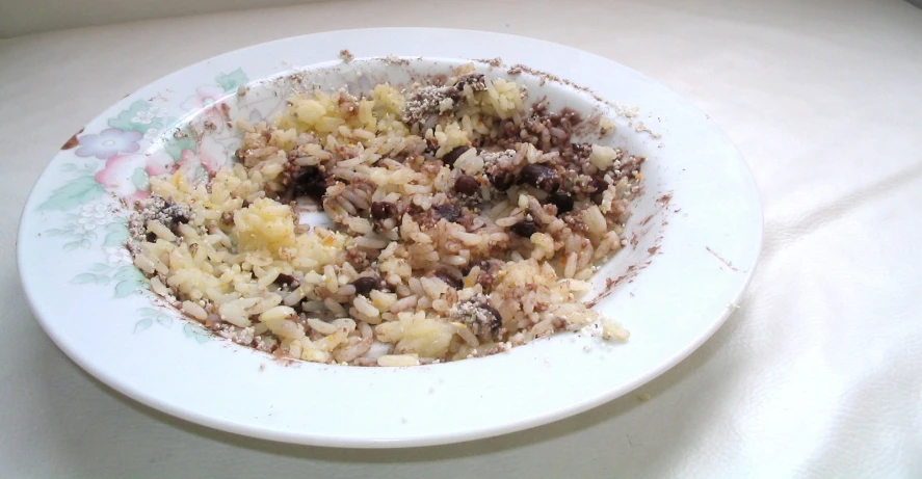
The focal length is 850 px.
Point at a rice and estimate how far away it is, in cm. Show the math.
Position in the image: (403, 224)
Endpoints: (133, 254), (628, 200)
Size in pixels = √((628 − 133)² + (254 − 200)²) = 498 px
Real size ≈ 16.9 cm
Depth = focal length × real size / size in pixels = 850 × 16.9 / 498 = 28.8 cm
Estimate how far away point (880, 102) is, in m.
0.40
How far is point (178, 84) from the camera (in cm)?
32.4
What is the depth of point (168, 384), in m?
0.21
